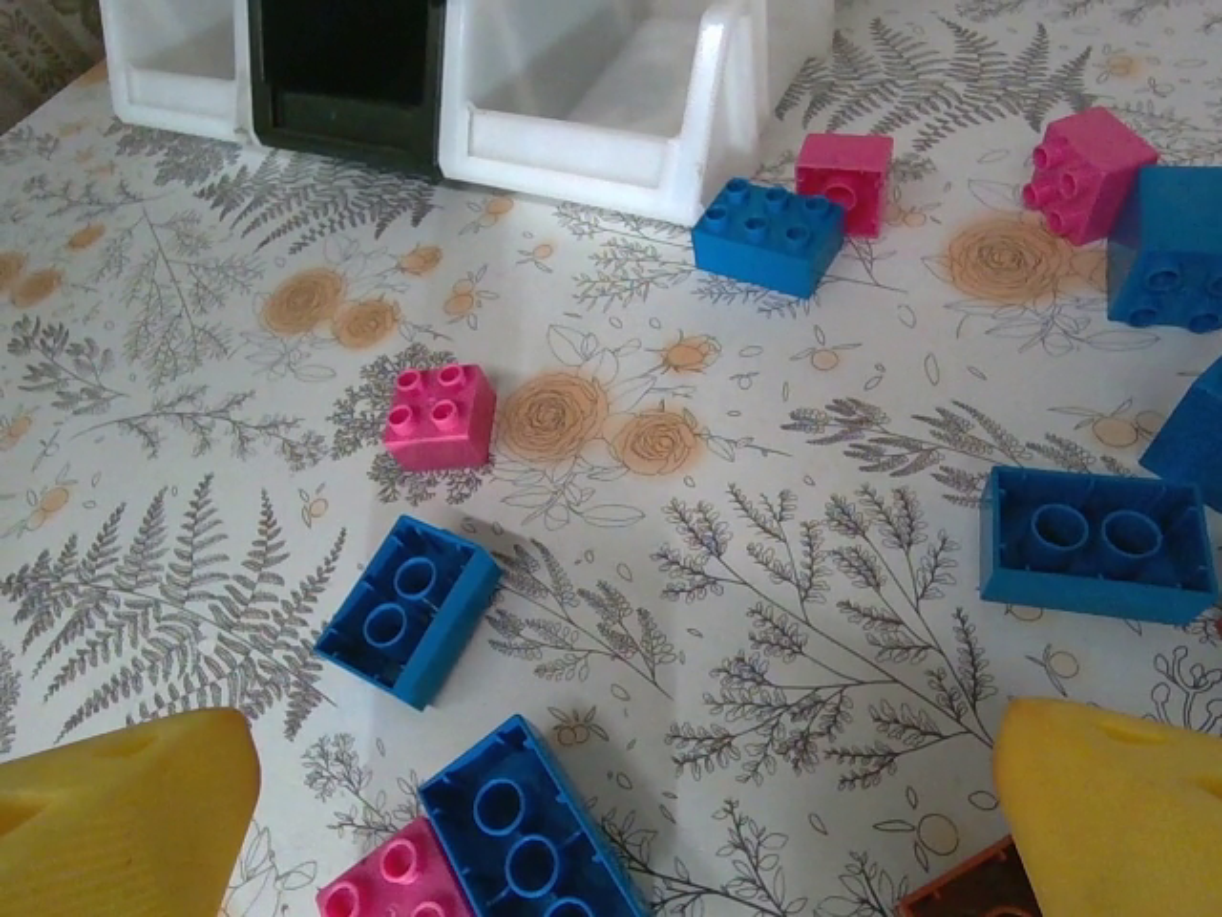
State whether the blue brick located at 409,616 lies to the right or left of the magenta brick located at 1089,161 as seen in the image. left
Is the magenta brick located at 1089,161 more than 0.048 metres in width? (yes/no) No.
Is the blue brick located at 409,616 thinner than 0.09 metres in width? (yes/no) Yes.
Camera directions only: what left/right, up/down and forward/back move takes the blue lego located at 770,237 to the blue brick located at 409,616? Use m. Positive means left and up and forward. (0.115, -0.125, -0.053)
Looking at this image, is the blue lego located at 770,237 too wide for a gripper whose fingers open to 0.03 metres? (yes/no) Yes.
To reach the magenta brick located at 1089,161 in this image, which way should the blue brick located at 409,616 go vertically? up
